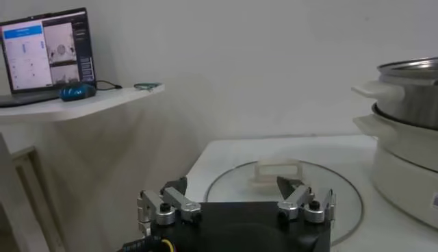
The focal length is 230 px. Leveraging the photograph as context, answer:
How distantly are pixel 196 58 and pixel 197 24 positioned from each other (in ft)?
0.330

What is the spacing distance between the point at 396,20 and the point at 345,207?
517 millimetres

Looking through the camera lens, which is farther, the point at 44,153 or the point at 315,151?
the point at 44,153

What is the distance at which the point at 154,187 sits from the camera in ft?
2.975

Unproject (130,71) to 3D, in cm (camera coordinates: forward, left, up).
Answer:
(77.7, 31.3, 19.6)

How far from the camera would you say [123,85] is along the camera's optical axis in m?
0.797

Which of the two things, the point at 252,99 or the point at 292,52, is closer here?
the point at 292,52

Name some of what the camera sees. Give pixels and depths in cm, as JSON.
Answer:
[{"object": "laptop", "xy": [46, 55], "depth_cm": 71.9}, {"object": "side table", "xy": [76, 106], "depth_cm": 38.0}, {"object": "lid", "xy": [342, 198], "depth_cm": 40.3}]

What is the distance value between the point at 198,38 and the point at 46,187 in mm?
989

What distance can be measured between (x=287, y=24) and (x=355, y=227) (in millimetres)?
534

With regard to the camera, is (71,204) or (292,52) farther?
(71,204)

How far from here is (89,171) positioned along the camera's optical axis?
0.953 m

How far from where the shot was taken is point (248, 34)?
66.4 cm

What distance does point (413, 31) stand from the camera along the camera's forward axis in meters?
0.576

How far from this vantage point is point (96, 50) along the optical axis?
78.0cm

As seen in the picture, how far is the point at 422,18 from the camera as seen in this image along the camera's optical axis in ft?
1.850

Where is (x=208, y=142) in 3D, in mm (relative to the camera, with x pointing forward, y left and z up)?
(800, 45, -49)

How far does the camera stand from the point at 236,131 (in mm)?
765
